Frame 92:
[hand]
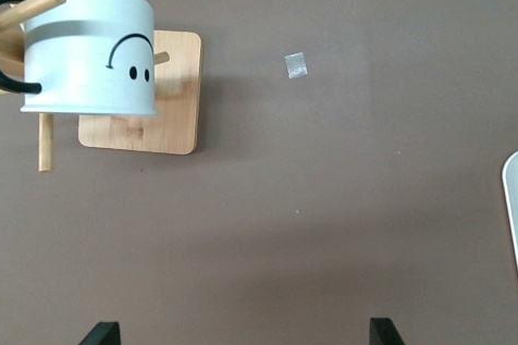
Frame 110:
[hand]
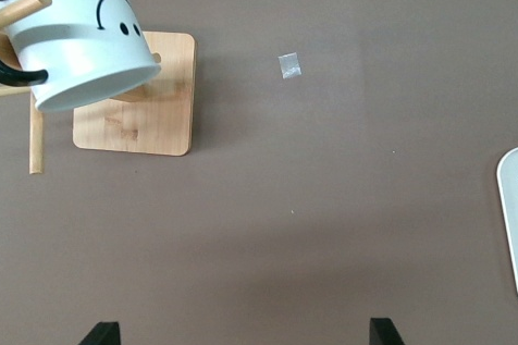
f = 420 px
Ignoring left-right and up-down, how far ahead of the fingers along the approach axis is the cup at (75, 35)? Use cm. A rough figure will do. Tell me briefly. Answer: Roughly 10 cm ahead of the tips.
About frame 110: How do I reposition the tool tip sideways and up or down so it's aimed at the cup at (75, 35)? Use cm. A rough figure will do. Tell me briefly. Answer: 11 cm left and 14 cm up, then it's aligned.
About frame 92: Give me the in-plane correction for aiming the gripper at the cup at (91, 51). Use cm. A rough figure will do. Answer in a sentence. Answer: Slide 10 cm left and 12 cm up.
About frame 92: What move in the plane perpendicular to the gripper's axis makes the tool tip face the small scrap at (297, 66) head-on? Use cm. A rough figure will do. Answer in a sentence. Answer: Move the gripper 4 cm right and 16 cm up.
